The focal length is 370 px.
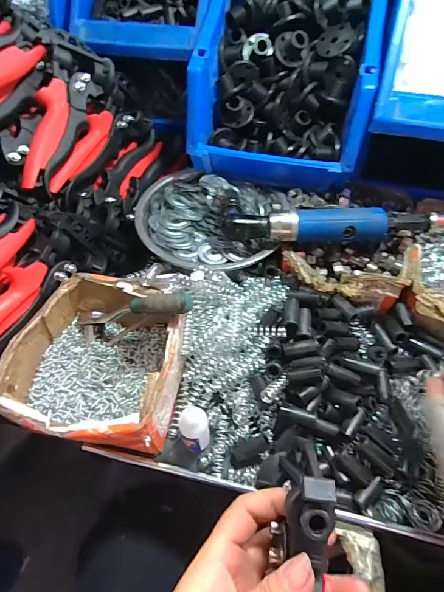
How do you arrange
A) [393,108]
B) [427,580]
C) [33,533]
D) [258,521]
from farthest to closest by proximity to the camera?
[33,533] → [427,580] → [393,108] → [258,521]

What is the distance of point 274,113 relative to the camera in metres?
0.467

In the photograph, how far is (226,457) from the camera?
1.156 feet

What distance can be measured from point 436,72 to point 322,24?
0.501 feet

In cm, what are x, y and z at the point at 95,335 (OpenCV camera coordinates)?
(-14.1, 4.4, 41.4)

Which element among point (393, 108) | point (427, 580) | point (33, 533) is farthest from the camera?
point (33, 533)

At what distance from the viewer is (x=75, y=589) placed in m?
0.404

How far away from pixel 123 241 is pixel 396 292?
0.322m

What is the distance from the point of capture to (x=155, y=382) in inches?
12.41

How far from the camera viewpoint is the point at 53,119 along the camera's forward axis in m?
0.427

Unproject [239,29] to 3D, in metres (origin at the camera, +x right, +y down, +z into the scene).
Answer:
(0.023, -0.340, 0.469)

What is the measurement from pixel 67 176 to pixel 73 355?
215 millimetres

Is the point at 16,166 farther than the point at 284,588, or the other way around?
the point at 16,166

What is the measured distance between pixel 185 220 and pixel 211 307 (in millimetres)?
127

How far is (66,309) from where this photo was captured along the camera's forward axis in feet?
1.301

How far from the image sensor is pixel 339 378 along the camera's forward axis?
363mm

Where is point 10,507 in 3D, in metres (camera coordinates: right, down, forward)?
(-0.489, 0.489, 0.860)

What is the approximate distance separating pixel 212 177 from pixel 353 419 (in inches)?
13.04

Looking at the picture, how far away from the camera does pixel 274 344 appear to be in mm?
369

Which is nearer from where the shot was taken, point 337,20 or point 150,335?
point 150,335

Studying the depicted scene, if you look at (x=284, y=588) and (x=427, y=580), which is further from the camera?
(x=427, y=580)

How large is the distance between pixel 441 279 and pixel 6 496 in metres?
0.987

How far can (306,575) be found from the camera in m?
0.199
